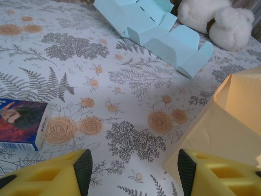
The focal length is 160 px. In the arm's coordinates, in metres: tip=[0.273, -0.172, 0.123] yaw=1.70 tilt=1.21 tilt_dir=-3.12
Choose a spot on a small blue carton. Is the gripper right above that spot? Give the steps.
Small blue carton: pixel (20, 124)
Where the gripper would land: (107, 195)
Gap right in the picture ≈ -0.104 m
Gap up in the picture ≈ 0.055 m
Picture right, in the arm's axes = (cos(yaw), sin(yaw)) = (cos(1.70), sin(1.70)) = (-0.129, 0.992)
Picture up, in the arm's axes = (-sin(yaw), cos(yaw)) = (-0.992, -0.129)
Move = gap right * picture right + gap up * picture up = -0.104 * (-0.129, 0.992) + 0.055 * (-0.992, -0.129) = (-0.041, -0.110) m
Target = tip + move = (0.273, -0.172) + (-0.041, -0.110) = (0.232, -0.282) m
Distance to move = sqrt((-0.041)^2 + (-0.110)^2) = 0.117 m
Lined up (within 0.02 m)? 0.117 >= 0.02, so no
